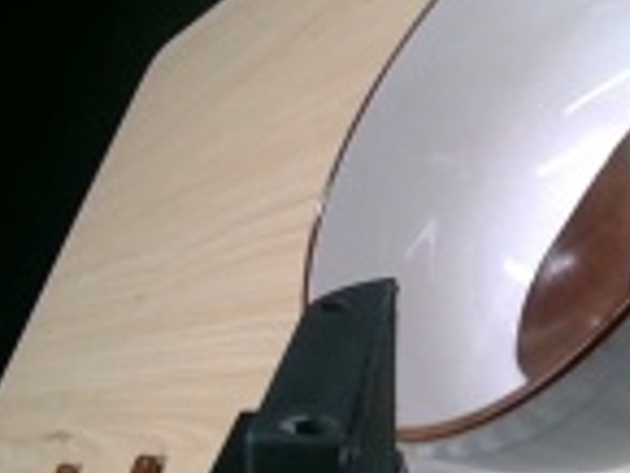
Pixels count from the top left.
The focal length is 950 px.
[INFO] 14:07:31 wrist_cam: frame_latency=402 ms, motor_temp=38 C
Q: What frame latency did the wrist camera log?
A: 402 ms
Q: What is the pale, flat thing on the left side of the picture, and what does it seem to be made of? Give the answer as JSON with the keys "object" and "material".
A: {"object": "board or tabletop", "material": "wood"}
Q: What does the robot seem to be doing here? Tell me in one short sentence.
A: It seems to be gripping or reaching for the rim of a bowl.
Q: Checking: how far is pixel (49, 318) from my camera right now? I need it in mm. Number only.
A: 683
Q: Depth reading at the bowl at (553, 175)? I need it in mm. Number only.
A: 202
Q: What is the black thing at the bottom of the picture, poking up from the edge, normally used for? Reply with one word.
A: Gripping
